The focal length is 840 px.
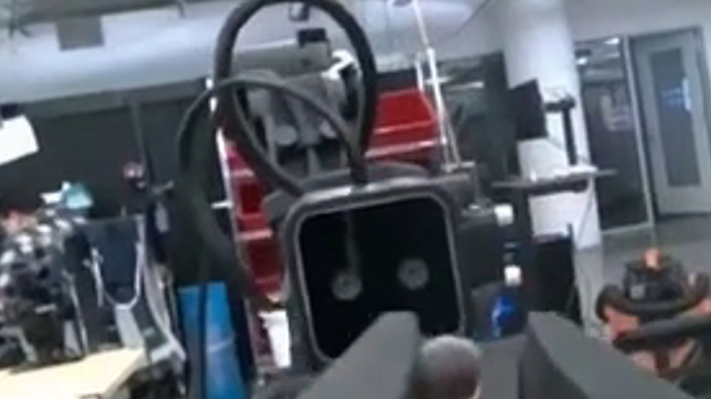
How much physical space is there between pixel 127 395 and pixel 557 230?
253.0 centimetres

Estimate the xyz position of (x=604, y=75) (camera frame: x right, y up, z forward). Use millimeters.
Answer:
(1435, 709, 4740)

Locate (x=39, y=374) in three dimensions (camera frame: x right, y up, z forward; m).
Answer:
(-0.815, -0.456, 2.199)

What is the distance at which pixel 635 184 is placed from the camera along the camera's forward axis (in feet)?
15.214

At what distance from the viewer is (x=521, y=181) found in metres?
4.004

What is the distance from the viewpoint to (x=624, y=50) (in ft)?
15.648

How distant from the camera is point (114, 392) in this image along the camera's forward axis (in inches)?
77.69

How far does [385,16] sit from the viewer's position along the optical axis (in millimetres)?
4768

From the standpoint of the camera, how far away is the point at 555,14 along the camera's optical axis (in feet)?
15.702

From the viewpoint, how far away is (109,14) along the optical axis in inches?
188.62

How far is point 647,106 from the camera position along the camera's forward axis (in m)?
4.721

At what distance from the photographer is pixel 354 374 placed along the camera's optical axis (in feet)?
0.280

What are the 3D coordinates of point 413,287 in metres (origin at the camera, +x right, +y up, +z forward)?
(0.017, -0.025, 0.233)

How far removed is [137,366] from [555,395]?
2228 mm

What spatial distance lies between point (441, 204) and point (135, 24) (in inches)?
190.35
